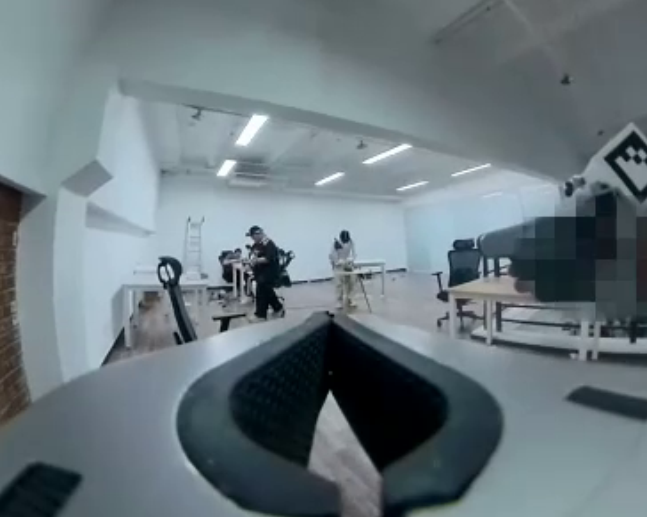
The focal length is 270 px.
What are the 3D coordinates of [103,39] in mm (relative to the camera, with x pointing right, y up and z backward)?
(-1361, 1202, -985)

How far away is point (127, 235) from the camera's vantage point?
11.843 feet

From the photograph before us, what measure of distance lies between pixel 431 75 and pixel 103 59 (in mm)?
2972

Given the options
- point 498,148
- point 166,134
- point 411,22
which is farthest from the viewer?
point 166,134

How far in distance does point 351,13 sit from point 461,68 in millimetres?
1764

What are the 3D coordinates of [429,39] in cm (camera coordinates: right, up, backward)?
(126.7, 246.2, -230.2)

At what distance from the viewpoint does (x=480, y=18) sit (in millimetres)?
1905

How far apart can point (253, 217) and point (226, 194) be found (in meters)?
0.939

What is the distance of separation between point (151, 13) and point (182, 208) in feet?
18.903

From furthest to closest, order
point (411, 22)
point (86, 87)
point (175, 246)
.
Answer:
point (175, 246) → point (411, 22) → point (86, 87)

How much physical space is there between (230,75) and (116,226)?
2724 mm

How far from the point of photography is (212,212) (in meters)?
6.616

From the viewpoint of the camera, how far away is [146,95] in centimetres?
132.1

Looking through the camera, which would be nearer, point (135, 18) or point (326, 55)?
point (135, 18)

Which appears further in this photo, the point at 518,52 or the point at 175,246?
the point at 175,246

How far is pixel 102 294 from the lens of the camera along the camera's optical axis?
7.963 ft

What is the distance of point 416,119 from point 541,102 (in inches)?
149.49

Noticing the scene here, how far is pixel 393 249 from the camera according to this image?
6774 millimetres

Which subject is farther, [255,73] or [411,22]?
[411,22]

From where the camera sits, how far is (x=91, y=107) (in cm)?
95.7

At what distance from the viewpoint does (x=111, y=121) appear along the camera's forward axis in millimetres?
1132

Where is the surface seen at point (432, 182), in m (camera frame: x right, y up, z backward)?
(2.704, 1.784, -6.120)

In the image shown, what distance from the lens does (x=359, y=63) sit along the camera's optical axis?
1885mm
